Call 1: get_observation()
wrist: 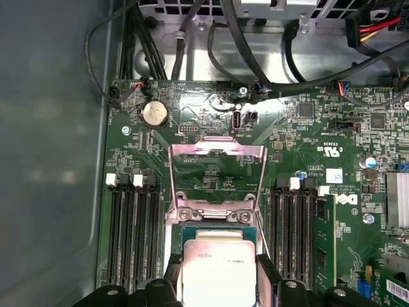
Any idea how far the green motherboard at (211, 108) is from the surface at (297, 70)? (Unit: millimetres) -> 80
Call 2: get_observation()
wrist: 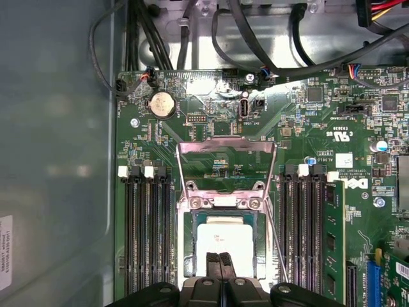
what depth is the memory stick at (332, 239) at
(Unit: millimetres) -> 179
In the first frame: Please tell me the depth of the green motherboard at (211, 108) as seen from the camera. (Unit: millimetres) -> 208
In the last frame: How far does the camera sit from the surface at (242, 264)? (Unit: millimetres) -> 192
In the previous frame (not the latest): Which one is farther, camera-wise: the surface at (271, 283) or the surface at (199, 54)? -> surface at (199, 54)
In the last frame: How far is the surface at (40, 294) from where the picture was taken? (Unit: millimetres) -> 126
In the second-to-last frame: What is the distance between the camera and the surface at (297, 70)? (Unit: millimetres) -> 211
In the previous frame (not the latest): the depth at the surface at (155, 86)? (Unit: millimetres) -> 211
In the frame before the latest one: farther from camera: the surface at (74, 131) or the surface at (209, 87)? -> surface at (209, 87)
